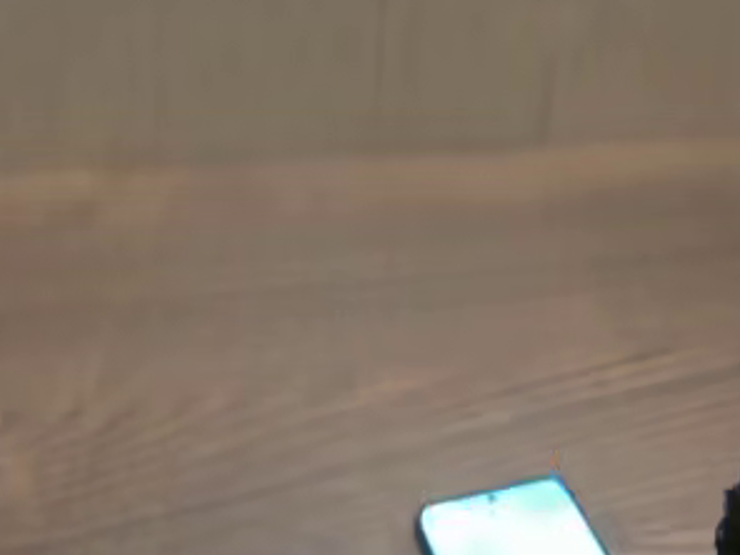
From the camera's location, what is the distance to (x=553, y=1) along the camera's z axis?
0.620 meters

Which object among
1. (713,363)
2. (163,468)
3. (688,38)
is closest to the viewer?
(163,468)

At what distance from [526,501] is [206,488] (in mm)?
151

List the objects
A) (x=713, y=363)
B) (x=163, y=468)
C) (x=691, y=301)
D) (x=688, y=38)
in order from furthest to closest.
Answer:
1. (x=688, y=38)
2. (x=691, y=301)
3. (x=713, y=363)
4. (x=163, y=468)

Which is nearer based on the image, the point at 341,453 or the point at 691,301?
the point at 341,453

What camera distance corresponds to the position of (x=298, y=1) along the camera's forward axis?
582mm

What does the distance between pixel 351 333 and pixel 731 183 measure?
0.358m

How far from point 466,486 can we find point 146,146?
1.230ft

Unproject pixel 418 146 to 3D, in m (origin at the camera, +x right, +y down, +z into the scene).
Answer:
(0.040, -0.110, 0.671)

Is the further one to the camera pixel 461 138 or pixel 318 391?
pixel 461 138

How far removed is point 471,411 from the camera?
0.442 m

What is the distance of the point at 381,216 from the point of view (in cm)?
58.7

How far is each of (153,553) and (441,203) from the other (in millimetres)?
334

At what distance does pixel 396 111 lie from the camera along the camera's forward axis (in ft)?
2.133

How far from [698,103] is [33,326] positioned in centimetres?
56.2

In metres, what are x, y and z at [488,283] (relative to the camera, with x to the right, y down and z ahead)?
(0.076, 0.003, 0.530)

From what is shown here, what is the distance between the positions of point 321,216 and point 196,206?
0.301ft

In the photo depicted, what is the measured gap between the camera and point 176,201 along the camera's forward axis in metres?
0.589

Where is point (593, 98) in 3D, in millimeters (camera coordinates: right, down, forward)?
(188, -151, 678)

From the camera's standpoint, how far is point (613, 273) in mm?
544

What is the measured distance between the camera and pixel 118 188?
601 millimetres

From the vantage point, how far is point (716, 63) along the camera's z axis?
2.233 ft

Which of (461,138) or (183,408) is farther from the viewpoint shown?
(461,138)
